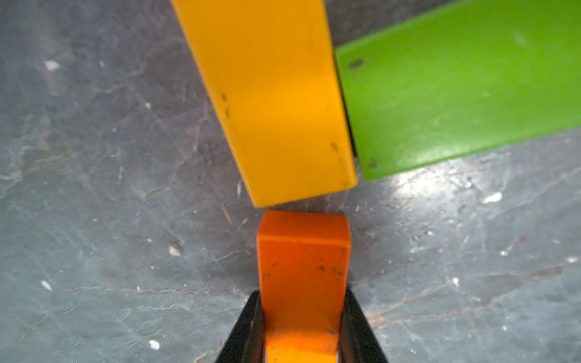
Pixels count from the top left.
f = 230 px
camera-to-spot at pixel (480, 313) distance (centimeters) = 8.9
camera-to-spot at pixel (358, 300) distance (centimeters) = 9.5
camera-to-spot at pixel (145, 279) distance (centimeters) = 10.6
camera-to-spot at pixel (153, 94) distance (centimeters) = 6.9
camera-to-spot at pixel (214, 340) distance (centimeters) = 12.1
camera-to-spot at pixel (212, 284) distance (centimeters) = 10.2
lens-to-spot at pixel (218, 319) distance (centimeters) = 11.3
